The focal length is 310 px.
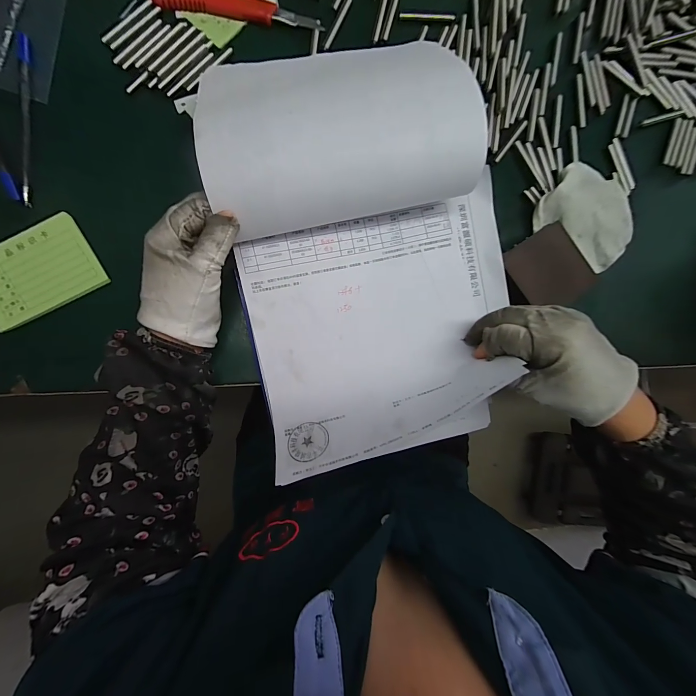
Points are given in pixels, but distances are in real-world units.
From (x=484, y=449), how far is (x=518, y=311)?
119.6cm

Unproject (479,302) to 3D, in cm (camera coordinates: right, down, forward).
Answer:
(13.1, -4.5, 31.2)

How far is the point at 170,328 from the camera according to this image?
0.764 ft

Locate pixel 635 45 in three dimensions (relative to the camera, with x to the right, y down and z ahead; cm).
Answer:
(32.1, -33.8, 35.1)

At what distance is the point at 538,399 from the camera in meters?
0.244

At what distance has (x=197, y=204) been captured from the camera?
227 millimetres

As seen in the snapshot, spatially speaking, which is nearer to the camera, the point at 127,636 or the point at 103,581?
the point at 127,636

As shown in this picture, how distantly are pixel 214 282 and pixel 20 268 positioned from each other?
0.193 metres

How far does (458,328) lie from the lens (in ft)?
0.974

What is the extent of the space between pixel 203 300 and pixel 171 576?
0.675ft

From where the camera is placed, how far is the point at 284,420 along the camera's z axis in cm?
28.1

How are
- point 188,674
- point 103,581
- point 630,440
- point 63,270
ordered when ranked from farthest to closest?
point 63,270 → point 630,440 → point 103,581 → point 188,674

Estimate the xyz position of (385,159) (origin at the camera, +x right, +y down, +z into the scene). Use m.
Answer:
(0.030, -0.153, 0.254)

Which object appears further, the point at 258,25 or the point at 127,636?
the point at 258,25

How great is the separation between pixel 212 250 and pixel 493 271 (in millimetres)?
257

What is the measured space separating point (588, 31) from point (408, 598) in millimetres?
578

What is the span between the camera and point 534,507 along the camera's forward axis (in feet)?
3.755

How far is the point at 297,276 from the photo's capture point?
284 millimetres

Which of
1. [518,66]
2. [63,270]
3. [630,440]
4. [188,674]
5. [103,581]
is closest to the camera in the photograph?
[188,674]

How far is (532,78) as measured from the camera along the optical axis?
336 millimetres

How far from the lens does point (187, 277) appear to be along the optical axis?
22.4cm

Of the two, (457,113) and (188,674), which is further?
(457,113)
